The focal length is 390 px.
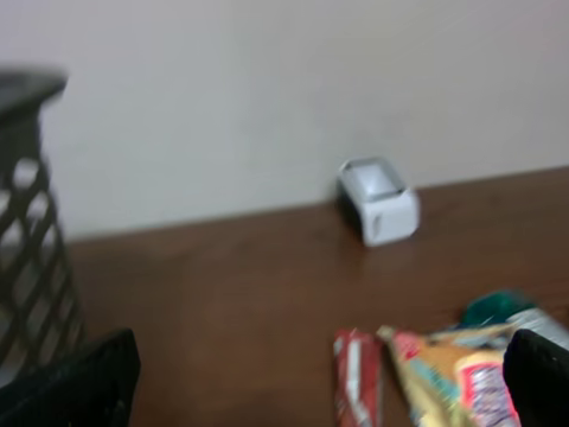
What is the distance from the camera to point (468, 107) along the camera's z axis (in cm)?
65.6

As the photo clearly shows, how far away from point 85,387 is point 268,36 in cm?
55.2

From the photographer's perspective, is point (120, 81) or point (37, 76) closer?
point (37, 76)

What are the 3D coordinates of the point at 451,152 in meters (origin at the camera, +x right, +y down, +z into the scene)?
(0.310, -0.114, 0.692)

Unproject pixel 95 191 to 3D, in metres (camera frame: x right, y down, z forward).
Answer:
(-0.288, -0.034, 0.615)

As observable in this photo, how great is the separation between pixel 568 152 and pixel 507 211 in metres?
0.270

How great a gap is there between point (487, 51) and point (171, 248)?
602mm

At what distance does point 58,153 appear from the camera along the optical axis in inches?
22.94

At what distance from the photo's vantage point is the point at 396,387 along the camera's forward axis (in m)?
0.349

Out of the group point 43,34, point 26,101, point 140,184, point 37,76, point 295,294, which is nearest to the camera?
point 26,101

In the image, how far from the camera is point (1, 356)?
0.680 ft

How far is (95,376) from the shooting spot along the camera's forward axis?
0.286 ft

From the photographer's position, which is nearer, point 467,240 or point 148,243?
point 467,240

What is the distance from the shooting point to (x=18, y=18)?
0.506m

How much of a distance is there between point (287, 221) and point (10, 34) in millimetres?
441

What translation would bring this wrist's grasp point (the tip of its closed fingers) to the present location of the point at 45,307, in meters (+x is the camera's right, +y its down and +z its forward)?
(-0.161, 0.027, 0.166)

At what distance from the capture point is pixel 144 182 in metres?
0.621

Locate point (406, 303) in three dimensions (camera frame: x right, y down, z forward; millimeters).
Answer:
(145, 107, 447)

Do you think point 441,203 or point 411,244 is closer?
point 411,244

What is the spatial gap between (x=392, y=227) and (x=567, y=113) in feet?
1.540

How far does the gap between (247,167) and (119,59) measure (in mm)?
233

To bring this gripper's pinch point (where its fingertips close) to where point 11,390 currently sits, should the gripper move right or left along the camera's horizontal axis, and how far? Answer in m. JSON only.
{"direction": "left", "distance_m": 0.055}

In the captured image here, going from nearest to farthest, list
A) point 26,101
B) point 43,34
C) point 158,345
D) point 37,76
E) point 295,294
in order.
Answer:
point 26,101, point 37,76, point 158,345, point 295,294, point 43,34

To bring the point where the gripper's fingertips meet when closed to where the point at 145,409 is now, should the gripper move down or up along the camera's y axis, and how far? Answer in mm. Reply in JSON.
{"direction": "down", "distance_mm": 141}

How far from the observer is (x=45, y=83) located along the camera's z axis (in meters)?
0.235

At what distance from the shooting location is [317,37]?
56.4cm

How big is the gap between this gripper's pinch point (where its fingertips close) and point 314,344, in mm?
326
